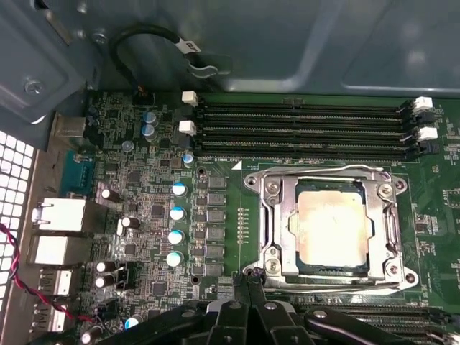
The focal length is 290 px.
| the green motherboard at (154, 180) range from camera | 18.4 centimetres |
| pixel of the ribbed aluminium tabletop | not in frame |
| cpu pixel | (334, 222) |
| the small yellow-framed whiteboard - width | small yellow-framed whiteboard not found |
